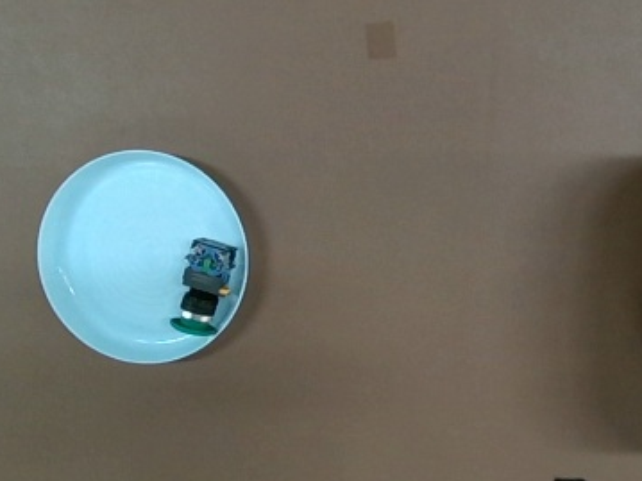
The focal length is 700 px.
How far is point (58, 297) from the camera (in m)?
0.604
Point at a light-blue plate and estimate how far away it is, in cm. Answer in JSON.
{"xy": [122, 224], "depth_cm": 60.6}
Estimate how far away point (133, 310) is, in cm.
61.5
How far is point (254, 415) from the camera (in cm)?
62.2
